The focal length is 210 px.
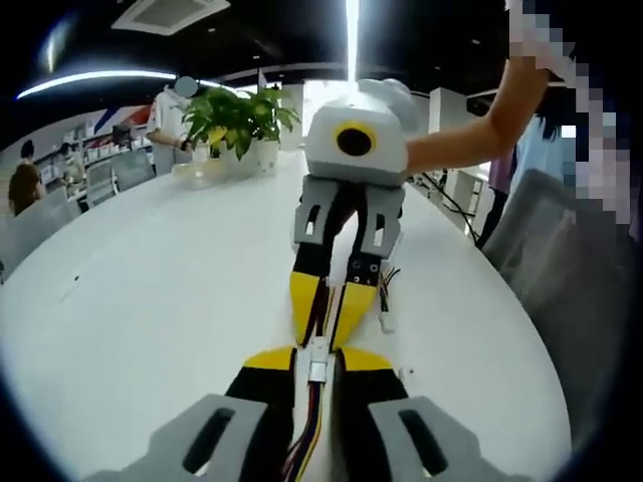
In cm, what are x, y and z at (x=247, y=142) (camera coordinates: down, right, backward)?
(-30.0, -20.1, -51.7)

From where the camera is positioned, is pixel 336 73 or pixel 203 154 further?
pixel 336 73

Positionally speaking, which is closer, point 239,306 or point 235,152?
point 239,306

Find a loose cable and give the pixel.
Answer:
[384, 301]

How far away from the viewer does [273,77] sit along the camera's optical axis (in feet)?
13.161

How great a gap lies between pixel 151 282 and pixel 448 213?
3.789m

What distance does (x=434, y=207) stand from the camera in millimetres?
444

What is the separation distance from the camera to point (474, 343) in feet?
0.418

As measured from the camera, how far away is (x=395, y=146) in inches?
4.77

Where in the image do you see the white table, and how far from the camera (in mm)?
(152, 290), 163 mm

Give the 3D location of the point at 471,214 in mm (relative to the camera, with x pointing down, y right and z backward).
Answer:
(-640, 2788, -3131)

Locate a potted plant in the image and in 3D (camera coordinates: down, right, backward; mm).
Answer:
(241, 114), at (-377, -218, -481)

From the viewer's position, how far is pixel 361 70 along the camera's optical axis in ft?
11.288

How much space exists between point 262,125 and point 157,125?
1.048 m

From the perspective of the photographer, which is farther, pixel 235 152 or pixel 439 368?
pixel 235 152

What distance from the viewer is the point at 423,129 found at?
4.280 m

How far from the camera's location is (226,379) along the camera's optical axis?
0.106 m

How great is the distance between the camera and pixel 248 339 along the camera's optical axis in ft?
0.444

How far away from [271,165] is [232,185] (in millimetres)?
149

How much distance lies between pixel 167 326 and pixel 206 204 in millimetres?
324
